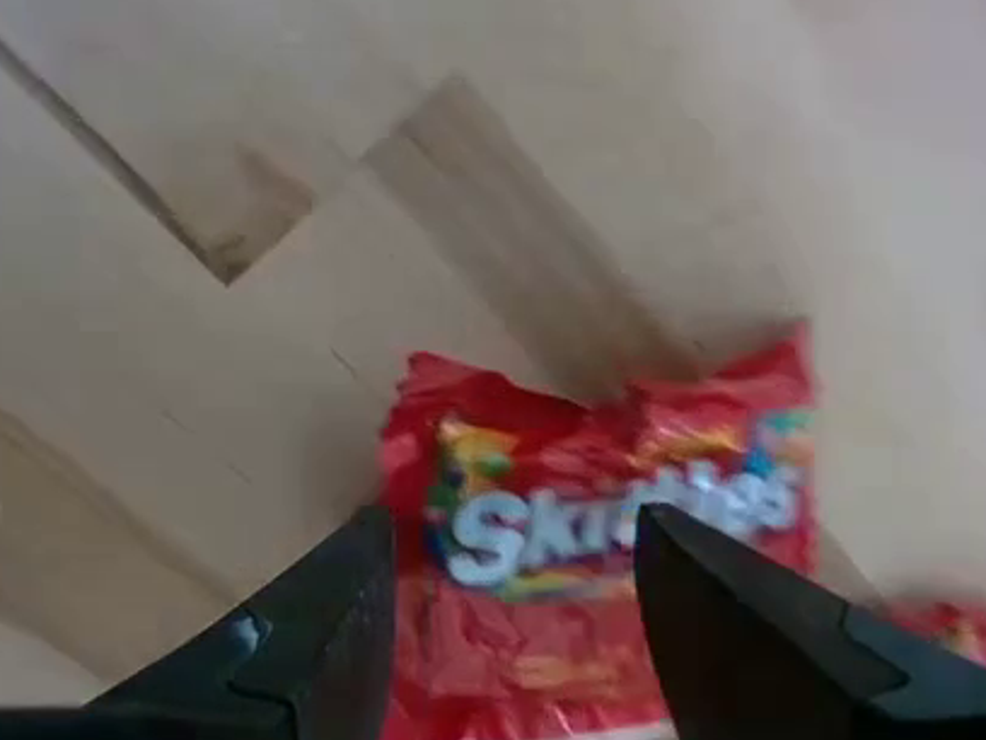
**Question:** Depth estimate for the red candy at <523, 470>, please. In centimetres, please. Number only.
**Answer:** 11.0

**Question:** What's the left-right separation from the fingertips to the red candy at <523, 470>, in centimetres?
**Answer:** 0.2 to the left

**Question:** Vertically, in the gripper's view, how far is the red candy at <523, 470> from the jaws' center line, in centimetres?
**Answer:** 1.0 up

